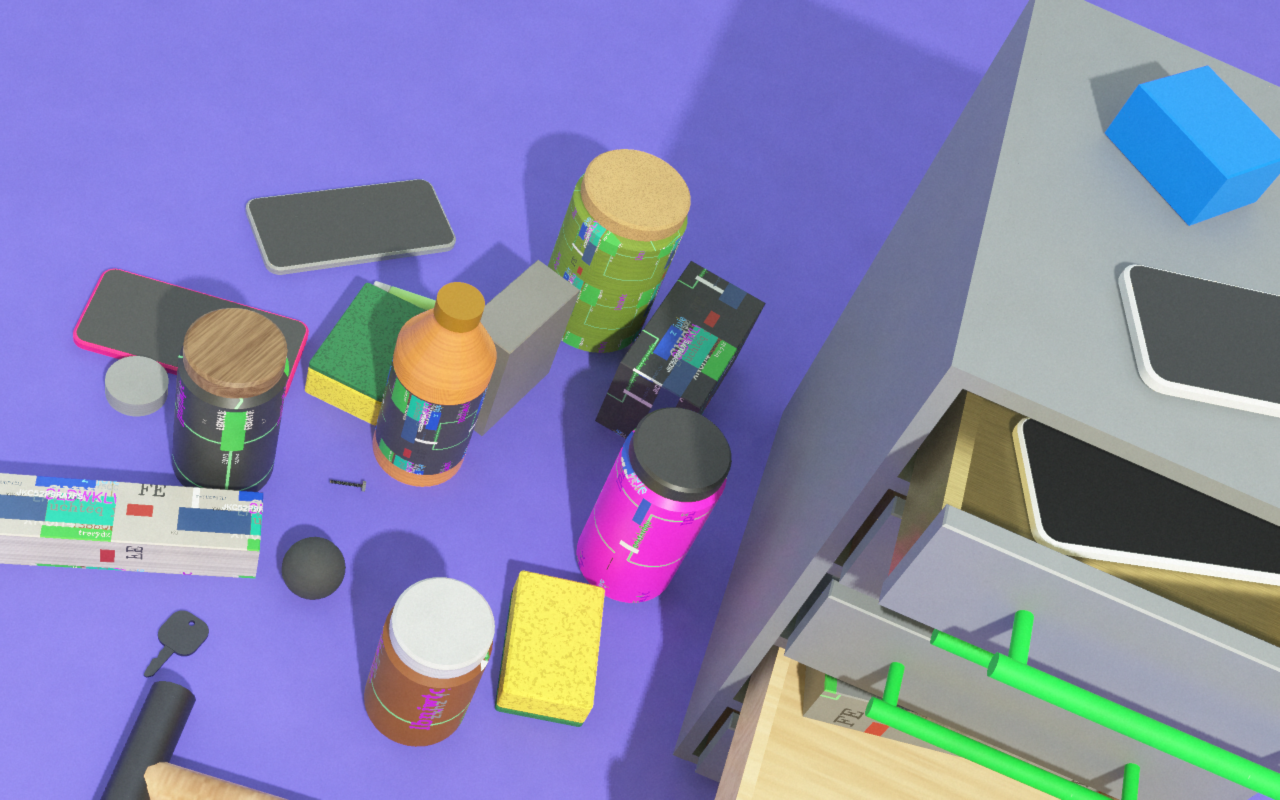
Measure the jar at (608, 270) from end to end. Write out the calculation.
Actual size ≈ 15.7 cm
Opposite edges: (581, 349), (649, 154)
Size in the image = √((649 − 581)² + (349 − 154)²) = 207 px
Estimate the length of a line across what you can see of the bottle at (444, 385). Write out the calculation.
Actual size ≈ 6.3 cm
Opposite edges: (389, 371), (484, 396)
Size in the image = √((484 − 389)² + (396 − 371)²) = 98 px
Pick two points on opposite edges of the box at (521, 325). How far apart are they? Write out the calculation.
Actual size ≈ 12.8 cm
Opposite edges: (481, 434), (545, 265)
Size in the image = √((545 − 481)² + (434 − 265)²) = 181 px
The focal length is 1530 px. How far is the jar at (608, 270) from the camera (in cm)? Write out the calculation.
Distance = focal length × actual size ÷ size in the image = 1530 × 15.7 ÷ 207 = 116.0 cm
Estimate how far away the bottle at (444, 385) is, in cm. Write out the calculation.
Distance = focal length × actual size ÷ size in the image = 1530 × 6.3 ÷ 98 = 98.4 cm
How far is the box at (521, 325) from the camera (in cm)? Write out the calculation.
Distance = focal length × actual size ÷ size in the image = 1530 × 12.8 ÷ 181 = 108.2 cm
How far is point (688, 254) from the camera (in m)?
1.251
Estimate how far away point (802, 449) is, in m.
0.991
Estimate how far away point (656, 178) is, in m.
1.083
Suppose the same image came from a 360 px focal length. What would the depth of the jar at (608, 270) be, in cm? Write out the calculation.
Distance = focal length × actual size ÷ size in the image = 360 × 15.7 ÷ 207 = 27.3 cm
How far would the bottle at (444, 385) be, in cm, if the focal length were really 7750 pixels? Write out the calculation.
Distance = focal length × actual size ÷ size in the image = 7750 × 6.3 ÷ 98 = 498.2 cm
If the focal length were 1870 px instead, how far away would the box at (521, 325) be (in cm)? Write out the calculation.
Distance = focal length × actual size ÷ size in the image = 1870 × 12.8 ÷ 181 = 132.2 cm
